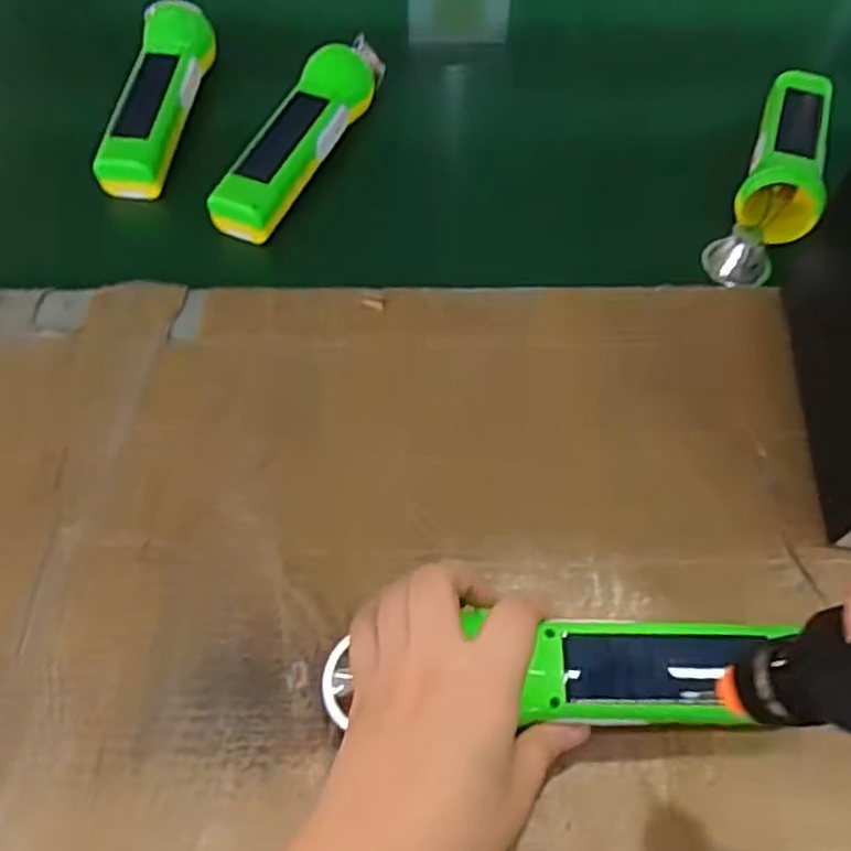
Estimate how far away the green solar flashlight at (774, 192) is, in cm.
50.8
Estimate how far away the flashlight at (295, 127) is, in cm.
52.0
